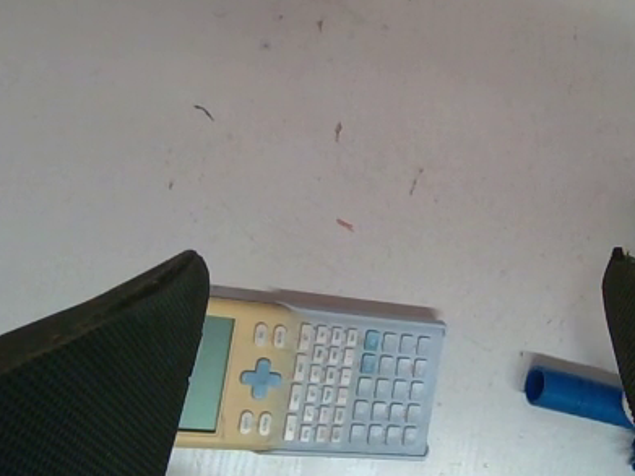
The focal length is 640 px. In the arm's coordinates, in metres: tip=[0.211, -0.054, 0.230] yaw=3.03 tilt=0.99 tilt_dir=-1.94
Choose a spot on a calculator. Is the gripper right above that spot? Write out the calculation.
Calculator: pixel (301, 376)
Spot straight below the gripper: (263, 244)
Offset right in the picture ≈ 0.018 m
Offset up in the picture ≈ -0.071 m
Picture right, in the arm's axes = (cos(yaw), sin(yaw)) = (cos(3.03), sin(3.03)) = (-0.994, 0.111)
Picture up, in the arm's axes = (-sin(yaw), cos(yaw)) = (-0.111, -0.994)
Move = offset right * picture right + offset up * picture up = 0.018 * (-0.994, 0.111) + (-0.071) * (-0.111, -0.994) = (-0.010, 0.073) m
Target = tip + move = (0.211, -0.054) + (-0.010, 0.073) = (0.201, 0.019) m
Length of the move = sqrt((-0.010)^2 + 0.073^2) = 0.074 m
Lined up (within 0.02 m)? 0.074 >= 0.02, so no
